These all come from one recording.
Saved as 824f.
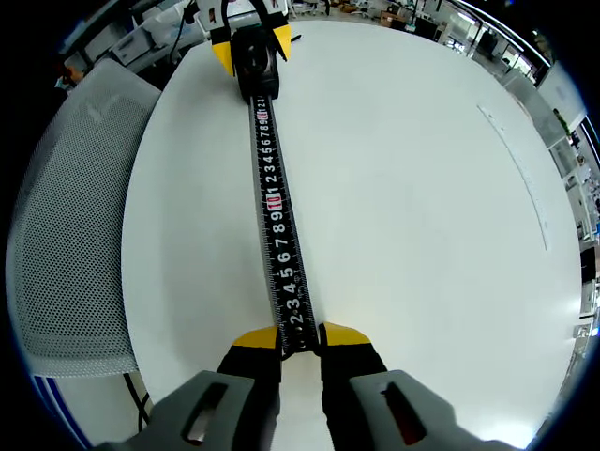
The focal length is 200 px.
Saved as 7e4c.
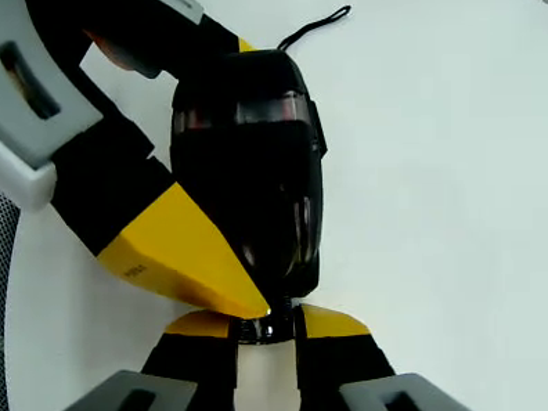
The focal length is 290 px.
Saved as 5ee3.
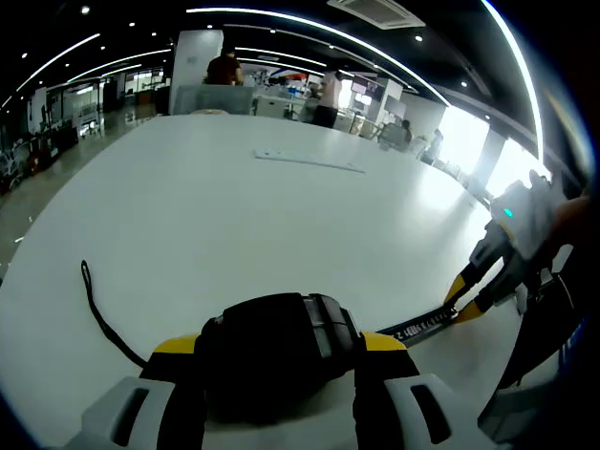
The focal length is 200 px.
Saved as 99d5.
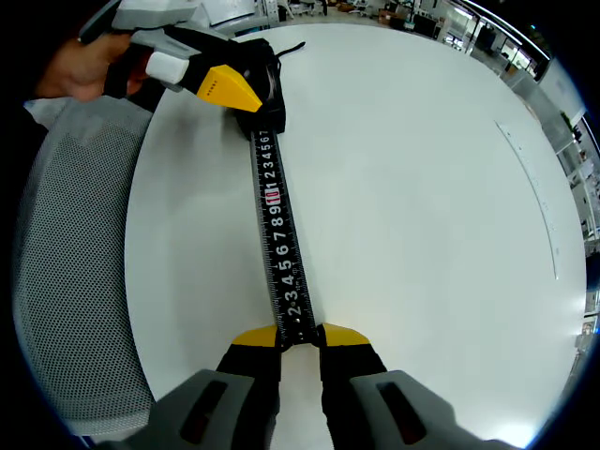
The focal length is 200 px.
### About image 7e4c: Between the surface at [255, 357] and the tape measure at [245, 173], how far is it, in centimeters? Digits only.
9.0

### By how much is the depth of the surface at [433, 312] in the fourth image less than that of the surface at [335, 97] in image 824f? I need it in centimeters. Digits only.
6.7

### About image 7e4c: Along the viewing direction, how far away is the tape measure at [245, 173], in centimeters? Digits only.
8.0

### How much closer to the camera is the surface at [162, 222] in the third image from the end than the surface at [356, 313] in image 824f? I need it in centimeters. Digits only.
6.7

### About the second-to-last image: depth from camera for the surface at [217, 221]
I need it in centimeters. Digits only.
23.1

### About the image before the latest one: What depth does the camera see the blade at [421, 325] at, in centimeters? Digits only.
16.9

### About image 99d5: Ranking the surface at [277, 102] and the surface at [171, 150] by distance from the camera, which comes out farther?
surface at [171, 150]

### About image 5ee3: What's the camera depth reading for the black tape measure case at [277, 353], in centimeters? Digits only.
6.8

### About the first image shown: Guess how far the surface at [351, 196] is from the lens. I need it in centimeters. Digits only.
15.4

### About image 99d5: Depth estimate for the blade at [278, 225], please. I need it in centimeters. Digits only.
12.9

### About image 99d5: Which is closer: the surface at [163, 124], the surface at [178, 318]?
surface at [178, 318]

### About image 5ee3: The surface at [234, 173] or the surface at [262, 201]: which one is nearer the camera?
surface at [262, 201]

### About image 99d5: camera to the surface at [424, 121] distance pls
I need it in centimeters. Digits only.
17.5

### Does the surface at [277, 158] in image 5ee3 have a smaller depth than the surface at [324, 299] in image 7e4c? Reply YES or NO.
NO

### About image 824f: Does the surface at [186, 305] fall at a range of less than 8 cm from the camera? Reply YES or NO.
NO

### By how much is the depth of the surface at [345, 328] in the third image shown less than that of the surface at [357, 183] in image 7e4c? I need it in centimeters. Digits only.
7.3

